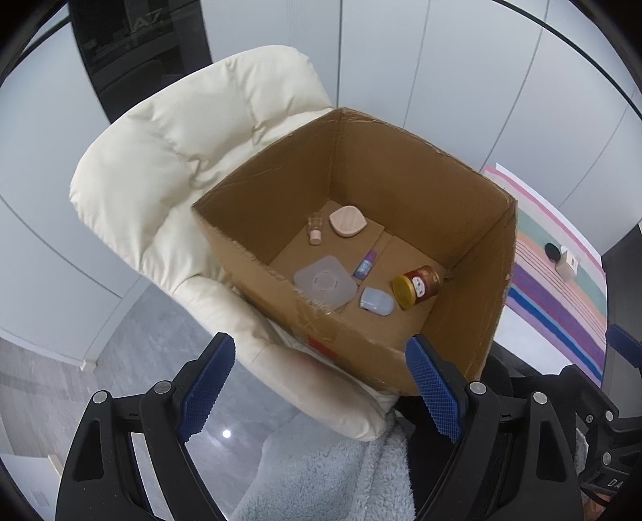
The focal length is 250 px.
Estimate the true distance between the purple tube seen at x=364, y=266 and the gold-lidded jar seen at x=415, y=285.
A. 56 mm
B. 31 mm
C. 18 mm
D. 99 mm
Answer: D
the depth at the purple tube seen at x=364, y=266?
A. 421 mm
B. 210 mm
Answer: A
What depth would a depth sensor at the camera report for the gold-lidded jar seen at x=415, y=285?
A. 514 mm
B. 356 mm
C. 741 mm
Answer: B
